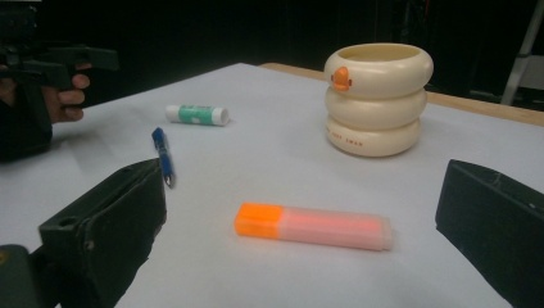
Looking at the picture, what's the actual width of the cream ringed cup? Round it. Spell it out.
ten centimetres
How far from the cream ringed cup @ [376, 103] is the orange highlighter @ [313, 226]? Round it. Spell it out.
thirteen centimetres
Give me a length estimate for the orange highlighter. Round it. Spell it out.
eleven centimetres
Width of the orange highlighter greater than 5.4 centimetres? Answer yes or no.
no
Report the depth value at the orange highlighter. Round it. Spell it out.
twenty centimetres
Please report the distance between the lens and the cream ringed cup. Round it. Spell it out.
twenty-six centimetres
